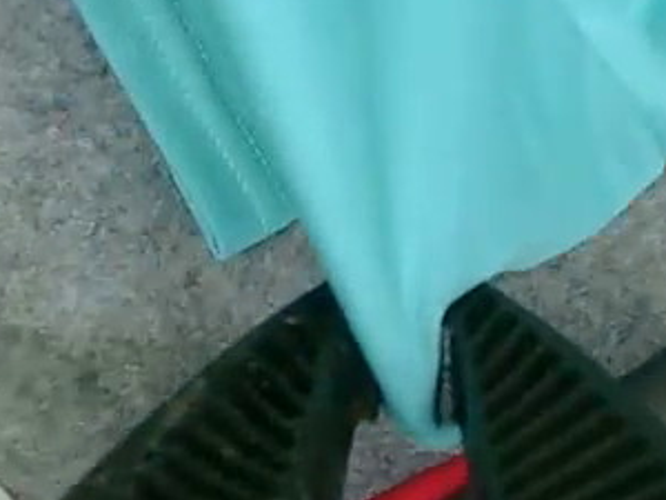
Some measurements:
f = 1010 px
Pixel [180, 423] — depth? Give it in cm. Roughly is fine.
Approx. 11cm.

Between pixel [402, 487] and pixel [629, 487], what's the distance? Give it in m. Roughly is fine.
Approx. 0.14m.

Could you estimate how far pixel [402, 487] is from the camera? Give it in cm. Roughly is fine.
Approx. 23cm.

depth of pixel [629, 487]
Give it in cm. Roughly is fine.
Approx. 9cm.

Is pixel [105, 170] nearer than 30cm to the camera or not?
Yes.

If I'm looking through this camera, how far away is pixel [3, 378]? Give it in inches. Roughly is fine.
Approx. 8in.

